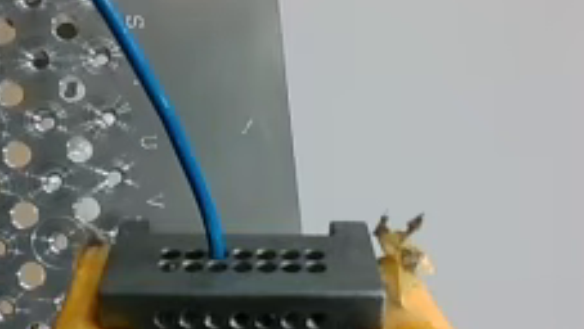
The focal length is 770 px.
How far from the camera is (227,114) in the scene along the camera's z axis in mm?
266

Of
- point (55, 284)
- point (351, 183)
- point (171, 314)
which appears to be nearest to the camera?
point (171, 314)

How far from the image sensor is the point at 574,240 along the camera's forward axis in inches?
11.67

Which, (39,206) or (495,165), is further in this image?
(495,165)

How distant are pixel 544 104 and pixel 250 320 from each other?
21.4 centimetres

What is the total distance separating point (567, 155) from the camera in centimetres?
29.7

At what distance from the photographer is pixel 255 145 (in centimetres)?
26.8

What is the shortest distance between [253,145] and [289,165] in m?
0.015

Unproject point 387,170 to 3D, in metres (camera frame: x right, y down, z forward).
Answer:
(0.034, 0.002, 0.282)

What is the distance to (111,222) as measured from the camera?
10.03 inches

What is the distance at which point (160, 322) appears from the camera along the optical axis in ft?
0.369

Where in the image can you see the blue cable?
(140,62)

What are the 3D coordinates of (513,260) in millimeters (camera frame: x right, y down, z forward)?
(82, 36, 291)

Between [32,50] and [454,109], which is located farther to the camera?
[454,109]

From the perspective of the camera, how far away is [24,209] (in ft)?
0.815

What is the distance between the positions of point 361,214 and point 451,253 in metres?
0.037

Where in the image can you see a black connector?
[237,286]

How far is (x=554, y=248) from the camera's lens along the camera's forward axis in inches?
11.60

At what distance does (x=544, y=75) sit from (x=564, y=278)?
7.6cm
